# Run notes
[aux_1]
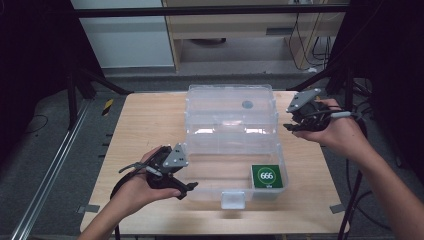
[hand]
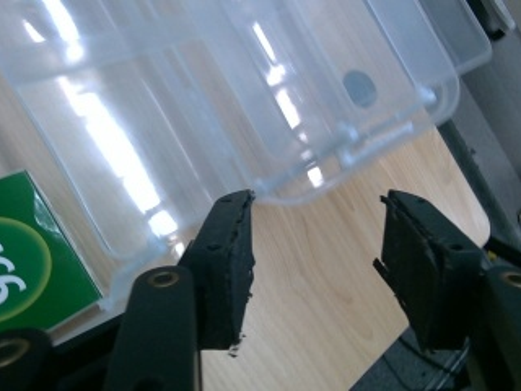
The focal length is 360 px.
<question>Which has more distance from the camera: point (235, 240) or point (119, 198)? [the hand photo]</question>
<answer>Point (119, 198)</answer>
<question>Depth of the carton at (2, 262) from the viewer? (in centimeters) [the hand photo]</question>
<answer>19.4 centimeters</answer>
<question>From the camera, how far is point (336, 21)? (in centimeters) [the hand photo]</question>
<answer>42.3 centimeters</answer>
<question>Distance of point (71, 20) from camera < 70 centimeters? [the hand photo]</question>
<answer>Yes</answer>
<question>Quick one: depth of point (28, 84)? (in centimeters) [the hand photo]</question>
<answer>29.4 centimeters</answer>
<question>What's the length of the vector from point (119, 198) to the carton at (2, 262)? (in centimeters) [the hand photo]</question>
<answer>11.0 centimeters</answer>
